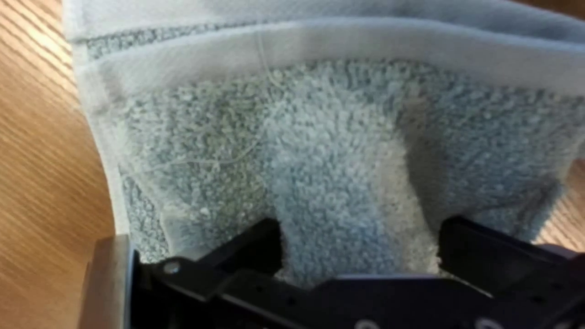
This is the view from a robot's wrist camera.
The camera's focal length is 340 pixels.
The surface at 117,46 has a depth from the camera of 0.116 m.
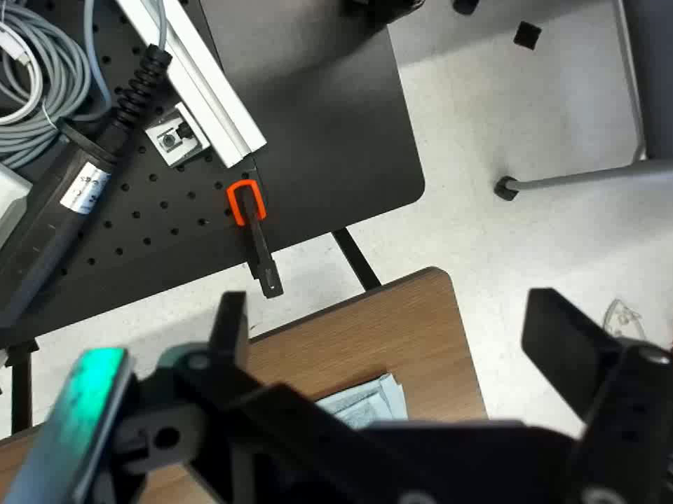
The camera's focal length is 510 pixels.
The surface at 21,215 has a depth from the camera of 0.406 m.
